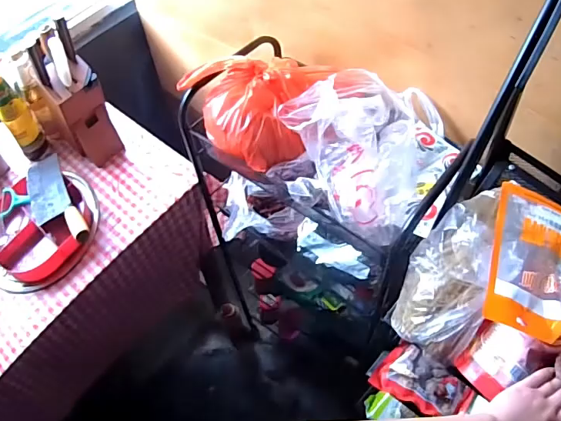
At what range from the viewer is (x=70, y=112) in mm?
854

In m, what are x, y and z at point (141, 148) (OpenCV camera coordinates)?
(-0.301, -0.138, 0.990)

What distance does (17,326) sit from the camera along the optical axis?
77.1cm

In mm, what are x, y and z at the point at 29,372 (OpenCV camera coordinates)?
(-485, 296, 776)

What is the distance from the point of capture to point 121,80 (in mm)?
1326

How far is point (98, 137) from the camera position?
940 millimetres

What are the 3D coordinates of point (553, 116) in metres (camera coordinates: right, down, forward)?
(0.415, -0.154, 0.632)

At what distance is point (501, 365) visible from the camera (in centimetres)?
52.0

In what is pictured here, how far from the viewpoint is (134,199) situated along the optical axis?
3.005ft

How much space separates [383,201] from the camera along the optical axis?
0.674 m

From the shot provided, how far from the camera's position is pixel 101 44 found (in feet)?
4.207

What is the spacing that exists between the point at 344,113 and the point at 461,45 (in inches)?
8.68

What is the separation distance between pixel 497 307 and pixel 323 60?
583mm

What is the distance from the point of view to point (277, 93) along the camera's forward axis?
735 mm
